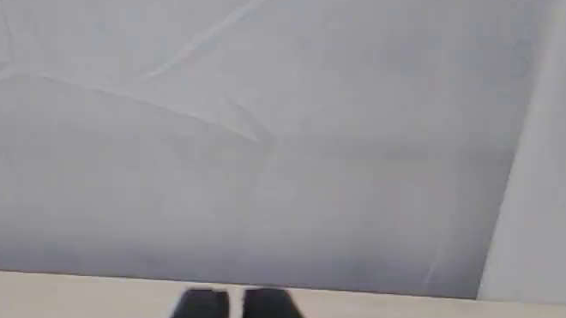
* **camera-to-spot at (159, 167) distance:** 73.9 cm
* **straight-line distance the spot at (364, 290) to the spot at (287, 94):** 21.7 cm
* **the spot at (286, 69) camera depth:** 72.1 cm
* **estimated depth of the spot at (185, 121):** 72.8 cm
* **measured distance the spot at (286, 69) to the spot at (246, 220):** 15.4 cm
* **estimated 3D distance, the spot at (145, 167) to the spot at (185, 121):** 6.1 cm
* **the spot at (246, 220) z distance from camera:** 75.8 cm
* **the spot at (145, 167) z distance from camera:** 73.8 cm
